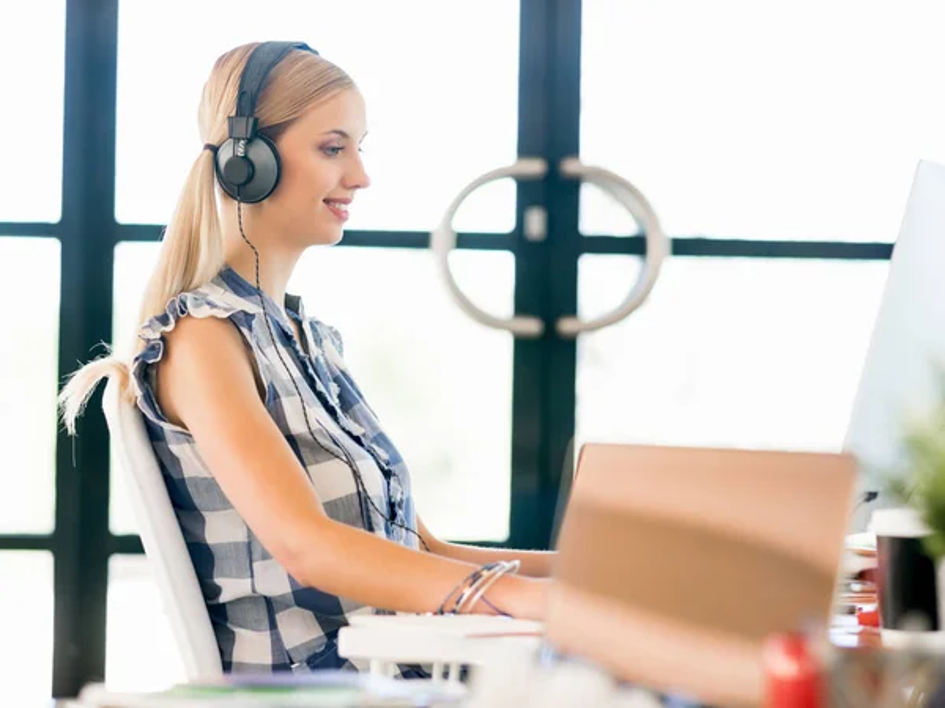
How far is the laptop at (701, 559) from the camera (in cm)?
170.6
